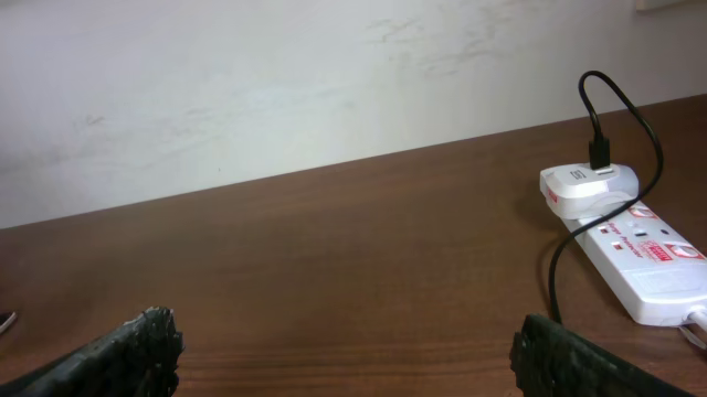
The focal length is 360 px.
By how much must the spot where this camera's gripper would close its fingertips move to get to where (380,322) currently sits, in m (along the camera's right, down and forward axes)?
(0.027, 0.075, 0.218)

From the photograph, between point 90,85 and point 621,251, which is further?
point 90,85

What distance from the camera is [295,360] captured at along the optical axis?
299 millimetres

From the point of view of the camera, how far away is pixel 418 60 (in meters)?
0.545

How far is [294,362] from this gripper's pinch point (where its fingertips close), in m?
0.232

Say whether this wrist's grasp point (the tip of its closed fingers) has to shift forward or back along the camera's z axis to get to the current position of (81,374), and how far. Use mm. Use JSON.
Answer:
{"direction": "back", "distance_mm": 32}

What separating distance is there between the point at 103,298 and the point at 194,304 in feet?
0.499

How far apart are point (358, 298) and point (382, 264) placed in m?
0.051

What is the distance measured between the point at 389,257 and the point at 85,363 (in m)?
0.336

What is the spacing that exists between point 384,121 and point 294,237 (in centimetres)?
25.7

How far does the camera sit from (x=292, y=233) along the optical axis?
478mm

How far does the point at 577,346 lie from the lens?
0.072m

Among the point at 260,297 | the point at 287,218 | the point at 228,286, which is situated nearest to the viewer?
the point at 260,297

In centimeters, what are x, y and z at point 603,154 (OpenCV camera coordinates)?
(22.9, -3.8, 32.1)

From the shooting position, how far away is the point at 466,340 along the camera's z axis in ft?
0.911

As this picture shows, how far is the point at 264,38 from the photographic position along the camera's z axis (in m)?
0.548

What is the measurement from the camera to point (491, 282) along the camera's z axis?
12.68 inches

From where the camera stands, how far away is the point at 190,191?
0.693 metres

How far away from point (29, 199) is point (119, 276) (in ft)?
1.424

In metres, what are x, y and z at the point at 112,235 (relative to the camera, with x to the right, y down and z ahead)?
(-0.411, 0.066, 0.614)

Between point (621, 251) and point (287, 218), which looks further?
point (287, 218)

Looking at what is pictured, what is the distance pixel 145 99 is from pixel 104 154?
15.2 centimetres

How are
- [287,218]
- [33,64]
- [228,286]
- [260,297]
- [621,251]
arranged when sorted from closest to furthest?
1. [621,251]
2. [260,297]
3. [228,286]
4. [287,218]
5. [33,64]

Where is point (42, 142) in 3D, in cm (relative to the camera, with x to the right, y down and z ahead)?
(-57.5, -10.2, 66.3)

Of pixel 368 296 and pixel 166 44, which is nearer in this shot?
pixel 368 296

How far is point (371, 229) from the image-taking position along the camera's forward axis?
43.8cm

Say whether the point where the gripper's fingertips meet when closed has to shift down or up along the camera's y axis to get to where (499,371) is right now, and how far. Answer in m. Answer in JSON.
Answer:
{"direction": "down", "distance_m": 0.087}
